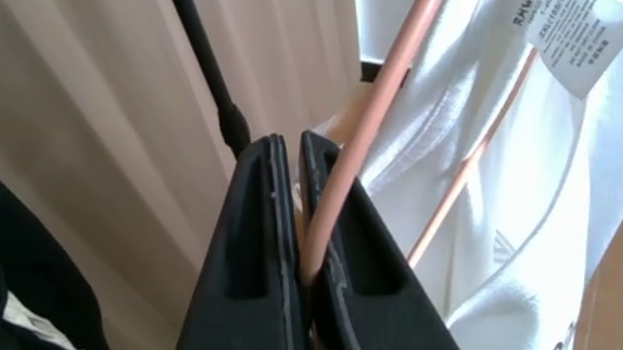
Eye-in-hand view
the spot at (39, 177) distance from lens (inches) = 26.8
shallower of the spot at (178, 297) and the spot at (173, 128) = spot at (173, 128)
viewer distance to the spot at (188, 209) (inches) = 39.3
